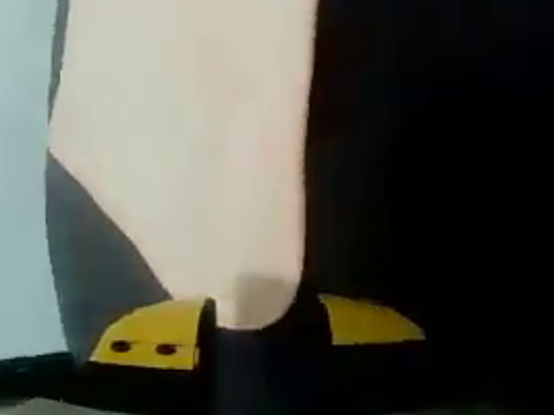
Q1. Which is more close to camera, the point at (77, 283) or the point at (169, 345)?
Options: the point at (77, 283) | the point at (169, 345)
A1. the point at (169, 345)

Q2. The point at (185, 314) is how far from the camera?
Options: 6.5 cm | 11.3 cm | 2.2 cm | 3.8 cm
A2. 11.3 cm

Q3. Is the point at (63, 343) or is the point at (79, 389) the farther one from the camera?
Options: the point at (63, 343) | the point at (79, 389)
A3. the point at (63, 343)

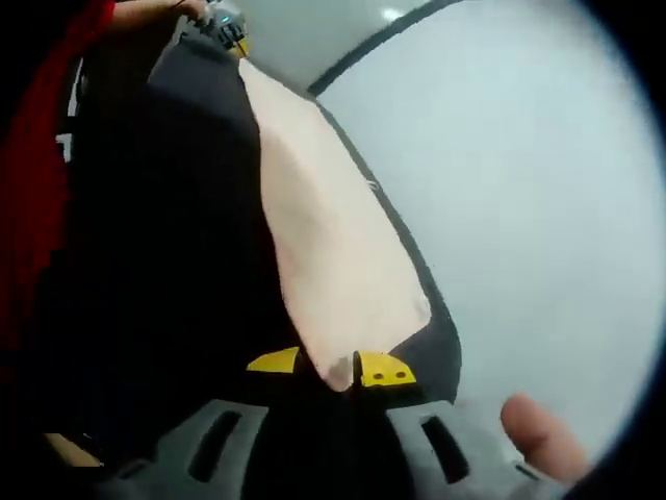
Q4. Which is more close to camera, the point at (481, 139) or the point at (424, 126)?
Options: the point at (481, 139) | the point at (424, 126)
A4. the point at (481, 139)

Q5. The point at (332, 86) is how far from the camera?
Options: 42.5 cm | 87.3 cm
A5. 87.3 cm

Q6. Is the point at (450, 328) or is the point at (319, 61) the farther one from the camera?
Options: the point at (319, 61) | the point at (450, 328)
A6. the point at (319, 61)

